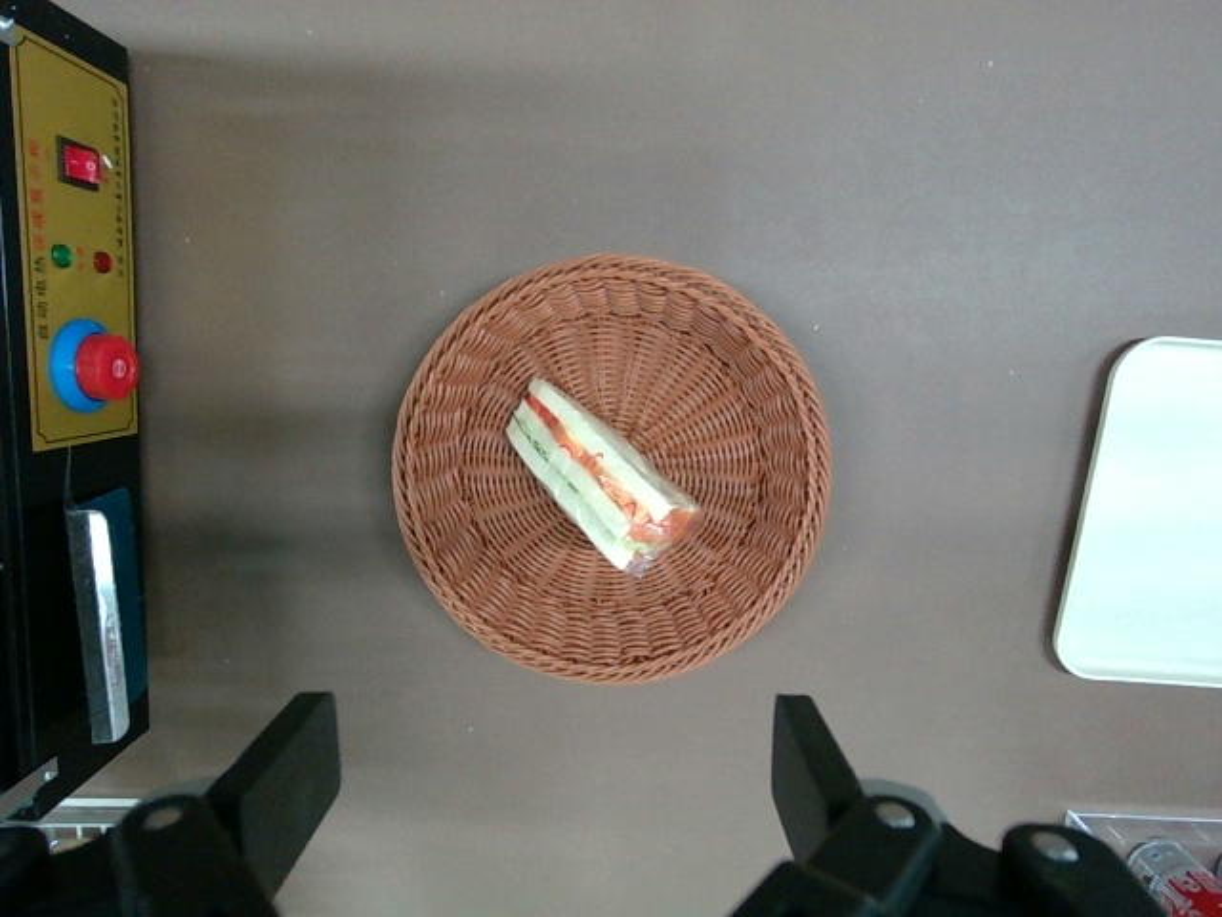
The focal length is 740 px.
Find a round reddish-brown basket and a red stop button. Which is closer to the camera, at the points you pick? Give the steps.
Round reddish-brown basket: pixel (652, 342), depth ≈ 51.9 cm
Red stop button: pixel (107, 363), depth ≈ 45.0 cm
Depths: 45.0 < 51.9
Closer to the camera: red stop button
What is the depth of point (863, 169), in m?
0.509
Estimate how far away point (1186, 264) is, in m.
0.523
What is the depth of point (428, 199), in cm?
51.2
